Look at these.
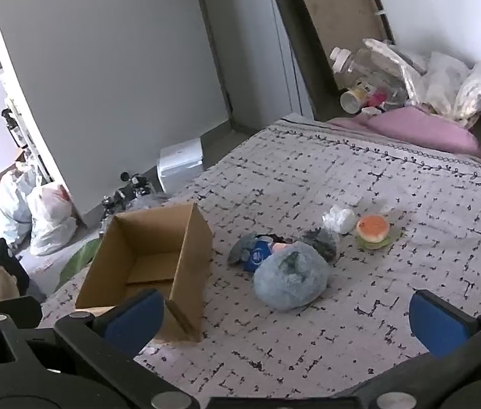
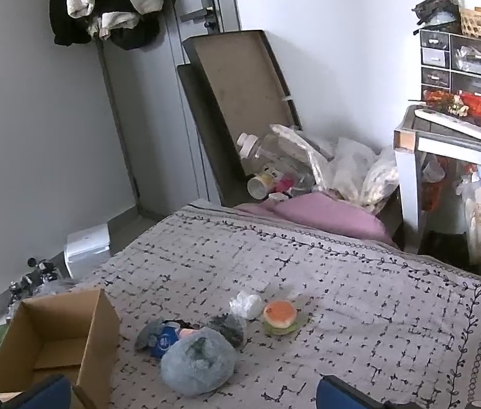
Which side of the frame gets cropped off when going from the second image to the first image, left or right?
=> right
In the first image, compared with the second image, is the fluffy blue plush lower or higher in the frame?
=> higher
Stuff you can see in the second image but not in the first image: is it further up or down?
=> up
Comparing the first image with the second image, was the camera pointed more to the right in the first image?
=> no
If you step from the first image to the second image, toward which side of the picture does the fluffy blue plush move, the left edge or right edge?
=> left edge
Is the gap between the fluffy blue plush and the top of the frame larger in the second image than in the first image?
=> yes
